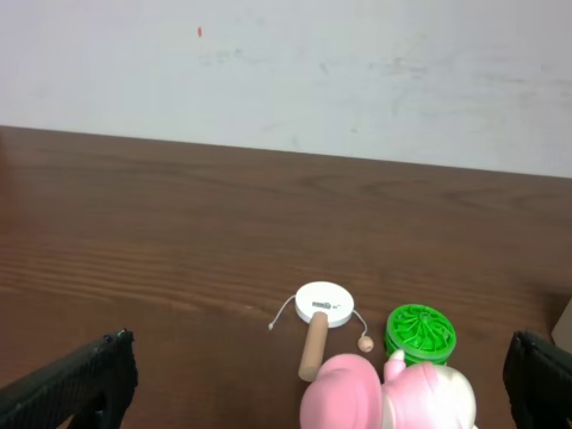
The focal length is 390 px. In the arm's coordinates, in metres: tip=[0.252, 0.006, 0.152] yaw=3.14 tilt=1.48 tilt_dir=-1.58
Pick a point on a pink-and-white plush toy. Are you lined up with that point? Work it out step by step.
Pink-and-white plush toy: pixel (424, 399)
Where the gripper would land, going straight down: below the image
Gap right in the image ≈ 0.075 m
Gap up in the image ≈ 0.072 m
Image right, in the arm's axes = (cos(yaw), sin(yaw)) = (cos(3.14), sin(3.14)) = (-1.000, 0.002)
Image up, in the arm's axes = (-sin(yaw), cos(yaw)) = (-0.002, -1.000)
Move = gap right × image right + gap up × image up = 0.075 × (-1.000, 0.002) + 0.072 × (-0.002, -1.000) = (-0.075, -0.072) m
New position = tip + move = (0.252, 0.006) + (-0.075, -0.072) = (0.177, -0.066) m
Distance to move = √((-0.075)² + (-0.072)²) = 0.104 m
Lined up (within 0.02 m)? 0.104 ≥ 0.02, so no
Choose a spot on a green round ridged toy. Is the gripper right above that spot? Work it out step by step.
Green round ridged toy: pixel (420, 328)
Where the gripper would land, going straight down: below the image
Gap right in the image ≈ 0.092 m
Gap up in the image ≈ 0.141 m
Image right, in the arm's axes = (cos(yaw), sin(yaw)) = (cos(3.14), sin(3.14)) = (-1.000, 0.002)
Image up, in the arm's axes = (-sin(yaw), cos(yaw)) = (-0.002, -1.000)
Move = gap right × image right + gap up × image up = 0.092 × (-1.000, 0.002) + 0.141 × (-0.002, -1.000) = (-0.092, -0.141) m
New position = tip + move = (0.252, 0.006) + (-0.092, -0.141) = (0.160, -0.135) m
Distance to move = √((-0.092)² + (-0.141)²) = 0.168 m
Lined up (within 0.02 m)? 0.168 ≥ 0.02, so no
